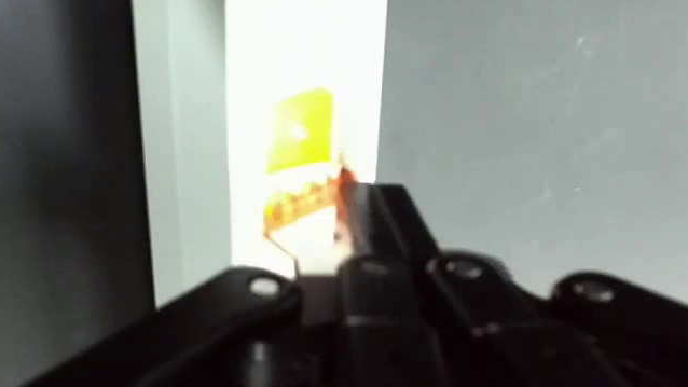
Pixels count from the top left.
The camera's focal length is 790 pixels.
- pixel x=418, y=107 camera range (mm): 281
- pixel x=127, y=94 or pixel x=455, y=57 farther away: pixel x=455, y=57
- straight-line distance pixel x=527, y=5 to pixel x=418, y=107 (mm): 65
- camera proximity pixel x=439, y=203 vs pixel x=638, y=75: pixel x=439, y=203
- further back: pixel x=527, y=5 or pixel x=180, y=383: pixel x=527, y=5
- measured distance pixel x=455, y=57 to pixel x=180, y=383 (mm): 207
